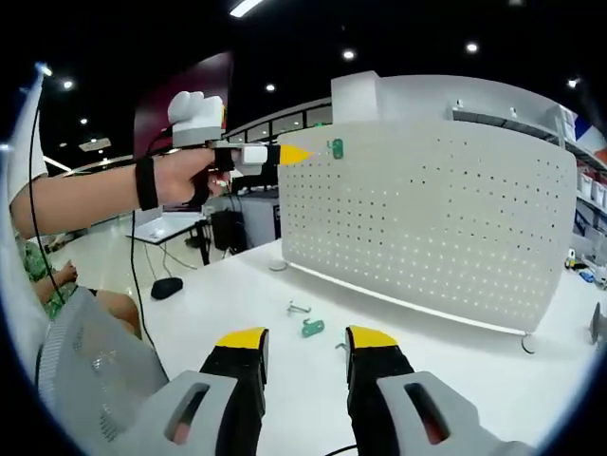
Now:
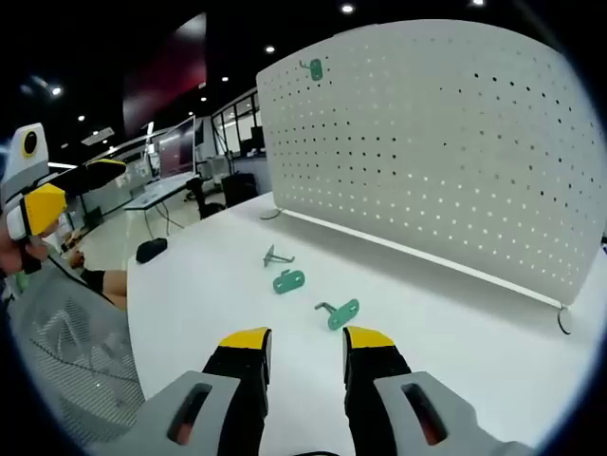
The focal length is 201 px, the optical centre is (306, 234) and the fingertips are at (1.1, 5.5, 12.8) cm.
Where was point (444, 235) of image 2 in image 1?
[426, 290]
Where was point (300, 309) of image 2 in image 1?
[320, 350]
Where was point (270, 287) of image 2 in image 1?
[294, 332]
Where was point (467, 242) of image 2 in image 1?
[443, 295]
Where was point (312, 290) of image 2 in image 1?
[330, 334]
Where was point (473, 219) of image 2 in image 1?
[449, 279]
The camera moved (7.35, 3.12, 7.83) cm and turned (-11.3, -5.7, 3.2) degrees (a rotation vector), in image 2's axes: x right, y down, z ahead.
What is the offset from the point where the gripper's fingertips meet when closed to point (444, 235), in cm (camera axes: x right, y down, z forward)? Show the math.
In image 1: (426, 290)
Lens distortion: too large to triangulate
Depth ≈ 24.7 cm
Right of the camera ≈ 20.3 cm
Down from the camera ≈ 0.0 cm
Offset = (right, down, depth) − fingertips = (20.3, 0.0, 24.7) − (1.1, 5.5, 12.8) = (19.2, -5.5, 11.9) cm
Between the fingers? no
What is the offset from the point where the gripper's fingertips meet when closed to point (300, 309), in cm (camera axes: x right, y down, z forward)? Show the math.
In image 1: (320, 350)
Lens distortion: too large to triangulate
Depth ≈ 23.3 cm
Right of the camera ≈ -0.8 cm
Down from the camera ≈ 9.0 cm
Offset = (right, down, depth) − fingertips = (-0.8, 9.0, 23.3) − (1.1, 5.5, 12.8) = (-1.9, 3.5, 10.5) cm
Between the fingers? no
